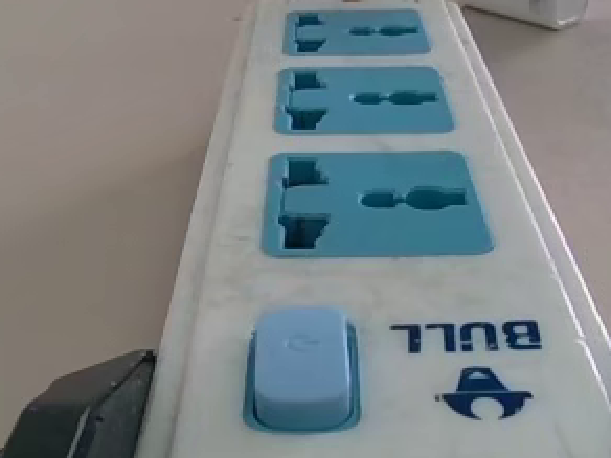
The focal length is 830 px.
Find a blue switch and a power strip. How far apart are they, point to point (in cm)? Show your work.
Blue switch: pixel (302, 379), depth ≈ 8.9 cm
Power strip: pixel (381, 335), depth ≈ 10.0 cm
Difference across the image ≈ 1.1 cm
Depth difference = 10.0 − 8.9 = 1.1 cm
Distance = √(difference across the image² + depth difference²) = √(1.1² + 1.1²) = 1.6 cm
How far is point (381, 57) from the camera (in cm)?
18.3
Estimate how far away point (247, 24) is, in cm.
20.7
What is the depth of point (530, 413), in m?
0.09
